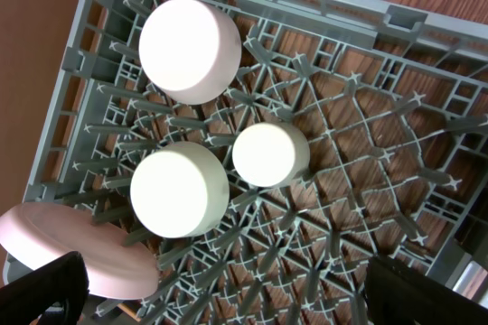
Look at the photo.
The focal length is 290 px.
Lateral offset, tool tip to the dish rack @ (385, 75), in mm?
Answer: Probably 175 mm to the right.
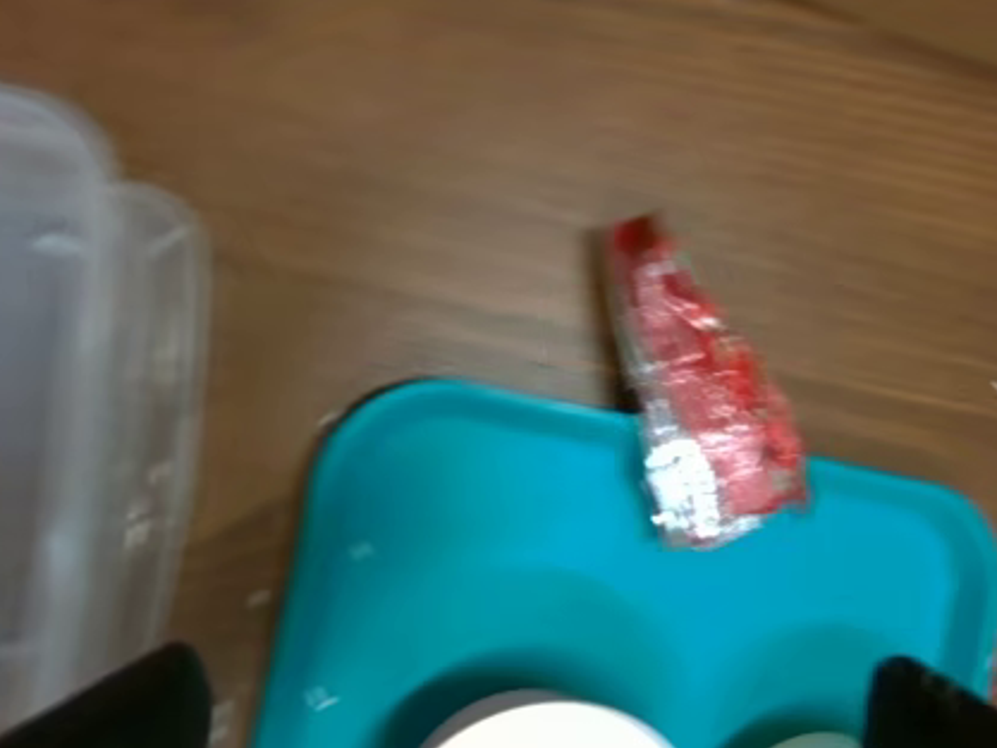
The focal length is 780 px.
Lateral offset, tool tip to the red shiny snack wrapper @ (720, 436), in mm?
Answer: Probably 70 mm to the right.
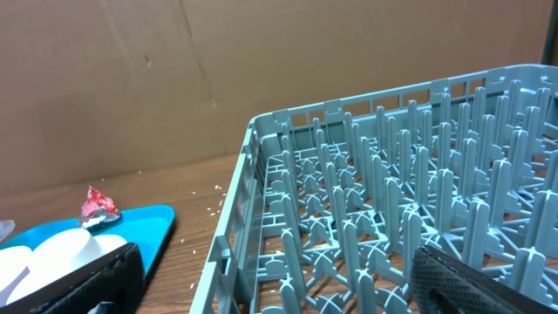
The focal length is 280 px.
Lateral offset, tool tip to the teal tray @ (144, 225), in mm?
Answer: Probably 214 mm to the left.
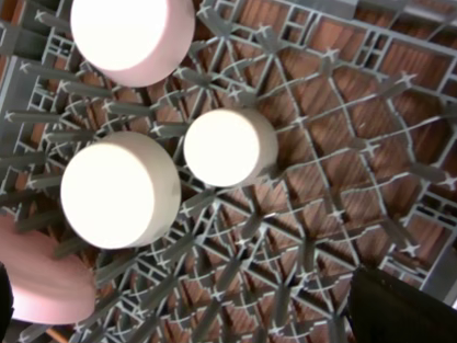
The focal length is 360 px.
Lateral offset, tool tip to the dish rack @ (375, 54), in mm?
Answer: Probably 178 mm to the right.
